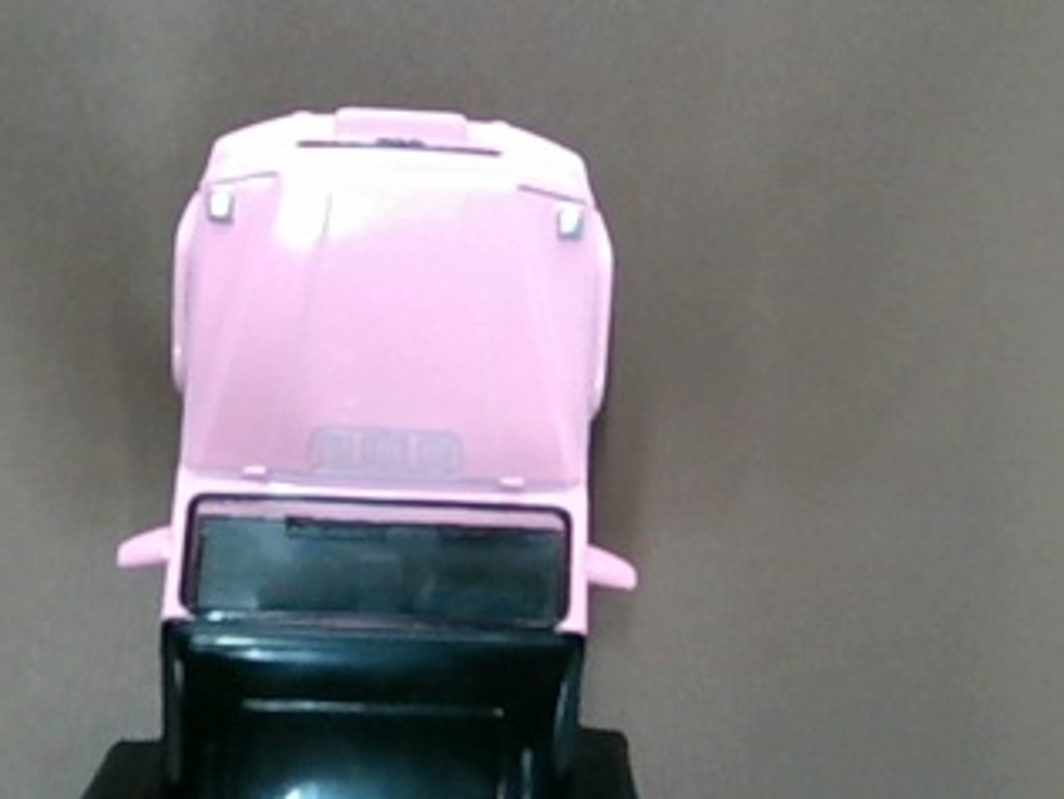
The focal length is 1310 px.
Before the grasp: does the pink jeep toy seen at <391, 283> fit within a 3 in grip aperture? Write 1 for yes and 0 for no.
1

Estimate depth: the pink jeep toy seen at <391, 283>. Answer in inches.
around 5.4 in

